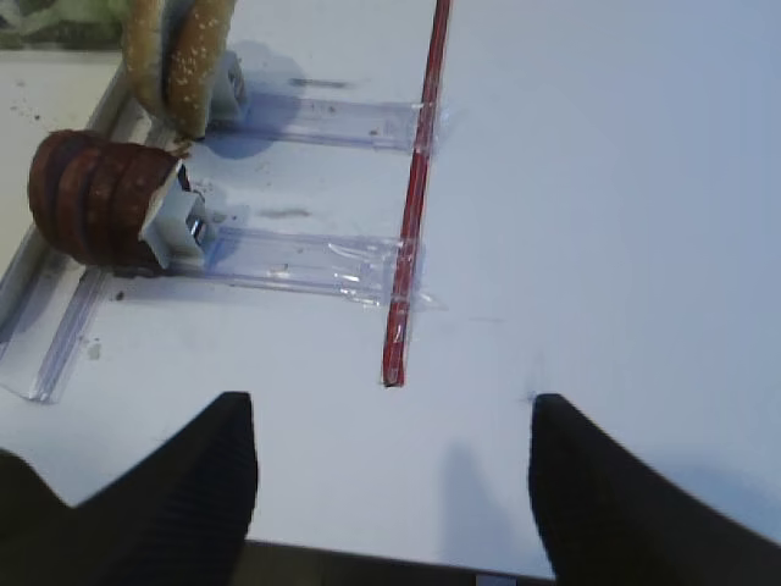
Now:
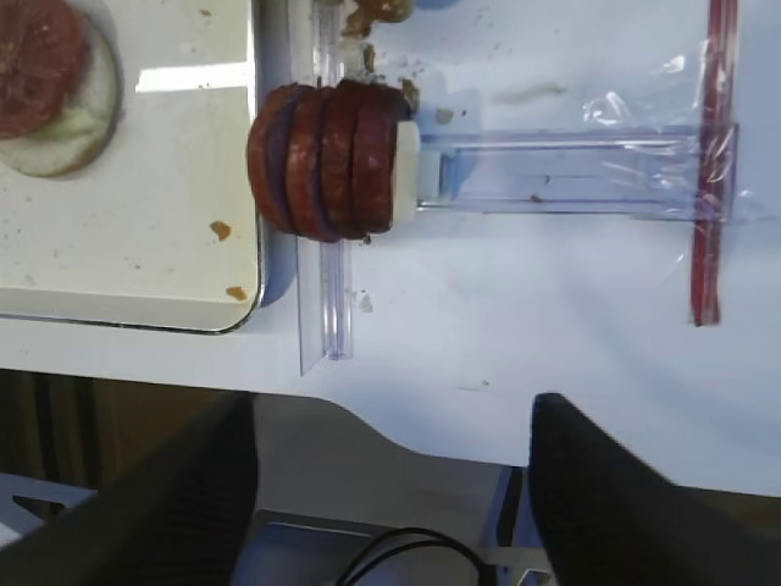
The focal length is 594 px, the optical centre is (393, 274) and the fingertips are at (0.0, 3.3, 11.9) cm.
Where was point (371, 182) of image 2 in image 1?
[133, 194]
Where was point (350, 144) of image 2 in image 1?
[126, 165]
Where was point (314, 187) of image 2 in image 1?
[83, 183]
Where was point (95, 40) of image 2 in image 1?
out of view
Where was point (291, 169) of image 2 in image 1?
[70, 166]
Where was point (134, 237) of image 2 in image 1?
out of view
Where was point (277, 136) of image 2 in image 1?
[69, 146]
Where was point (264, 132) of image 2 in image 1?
[58, 141]
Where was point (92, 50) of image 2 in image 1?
out of view
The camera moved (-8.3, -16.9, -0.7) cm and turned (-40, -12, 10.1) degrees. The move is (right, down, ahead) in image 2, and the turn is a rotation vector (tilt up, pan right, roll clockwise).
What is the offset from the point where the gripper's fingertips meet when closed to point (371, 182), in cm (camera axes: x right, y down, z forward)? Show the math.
In image 1: (133, 194)
Lens distortion: small
Corrected for the turn = (133, 194) rotated by (40, 12, -10.1) degrees = (146, -275)
Parallax in y = -275 - 182 = -457 px
Pixels from centre = -275 - 274 = -549 px
Depth = (focal length · move down - pixels from centre · move ahead) / parallax = (594 · (-16.9) - (-549) · (-0.7)) / (-457) = (-10038.6 - 384.3) / (-457) = -10422.9 / (-457) = 22.8 cm
Right of the camera = (x - centre x) · depth / focal length = (371 - 393) · 22.8 / 594 = -0.8 cm
Down from the camera = (y - centre y) · depth / focal length = (182 - 274) · 22.8 / 594 = -3.5 cm
Offset = (right, down, depth) - fingertips = (-0.8, -3.5, 22.8) - (0.0, 3.3, 11.9) = (-0.8, -6.8, 10.9) cm
Is that point where the fingertips would close? no
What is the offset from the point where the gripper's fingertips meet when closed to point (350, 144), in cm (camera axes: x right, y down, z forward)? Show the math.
In image 1: (126, 165)
Lens distortion: small
Corrected for the turn = (126, 165) rotated by (40, 12, -10.1) degrees = (119, -323)
Parallax in y = -323 - 144 = -467 px
Pixels from centre = -323 - 274 = -597 px
Depth = (focal length · move down - pixels from centre · move ahead) / parallax = (594 · (-16.9) - (-597) · (-0.7)) / (-467) = (-10038.6 - 417.9) / (-467) = -10456.5 / (-467) = 22.4 cm
Right of the camera = (x - centre x) · depth / focal length = (350 - 393) · 22.4 / 594 = -1.6 cm
Down from the camera = (y - centre y) · depth / focal length = (144 - 274) · 22.4 / 594 = -4.9 cm
Offset = (right, down, depth) - fingertips = (-1.6, -4.9, 22.4) - (0.0, 3.3, 11.9) = (-1.6, -8.2, 10.5) cm
Is that point where the fingertips would close? no
